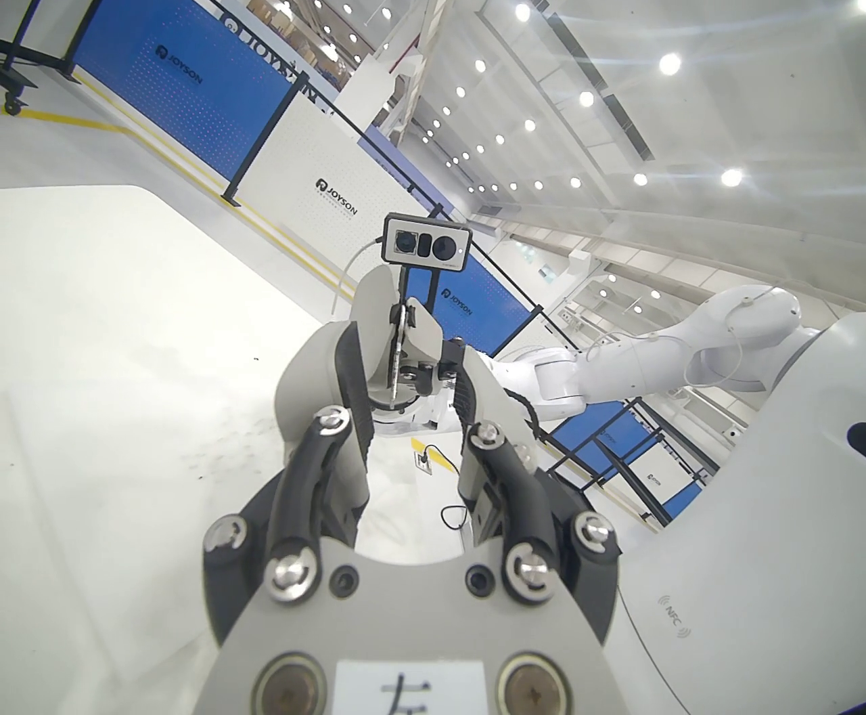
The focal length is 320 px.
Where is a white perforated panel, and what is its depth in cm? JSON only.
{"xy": [305, 163], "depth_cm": 248.4}
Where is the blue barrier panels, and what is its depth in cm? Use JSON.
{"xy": [203, 101], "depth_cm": 220.3}
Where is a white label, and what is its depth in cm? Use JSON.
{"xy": [408, 688], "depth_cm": 4.7}
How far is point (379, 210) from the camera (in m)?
2.68
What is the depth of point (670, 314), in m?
4.48
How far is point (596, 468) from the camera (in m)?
3.17
